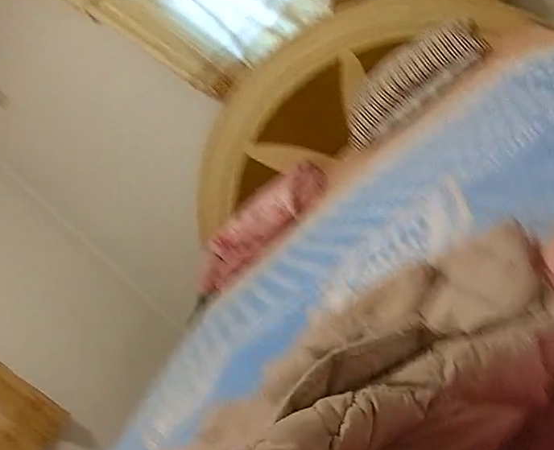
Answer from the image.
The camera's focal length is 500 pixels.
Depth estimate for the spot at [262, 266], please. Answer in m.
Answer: 1.567 meters
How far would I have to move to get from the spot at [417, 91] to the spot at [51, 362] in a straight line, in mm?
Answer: 2000 millimeters
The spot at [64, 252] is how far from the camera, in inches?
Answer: 104.0 inches
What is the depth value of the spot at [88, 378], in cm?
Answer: 224.3 centimeters
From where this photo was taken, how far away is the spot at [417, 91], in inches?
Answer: 63.9 inches
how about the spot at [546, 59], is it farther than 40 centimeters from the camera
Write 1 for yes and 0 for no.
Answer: 1
